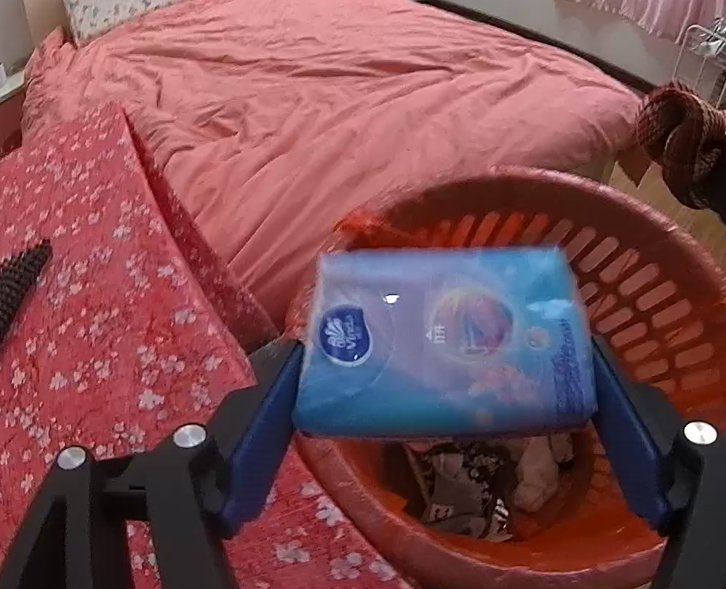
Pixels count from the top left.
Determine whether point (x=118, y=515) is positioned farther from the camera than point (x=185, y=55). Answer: No
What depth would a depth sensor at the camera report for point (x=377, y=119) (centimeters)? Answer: 74.4 cm
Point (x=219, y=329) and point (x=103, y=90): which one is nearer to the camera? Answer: Point (x=219, y=329)
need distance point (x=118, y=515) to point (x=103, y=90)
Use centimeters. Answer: 126.5 cm
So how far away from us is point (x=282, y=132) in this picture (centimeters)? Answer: 75.0 cm
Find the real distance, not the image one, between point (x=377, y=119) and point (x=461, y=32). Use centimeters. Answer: 56.2 cm
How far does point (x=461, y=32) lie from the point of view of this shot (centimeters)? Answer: 105.1 cm
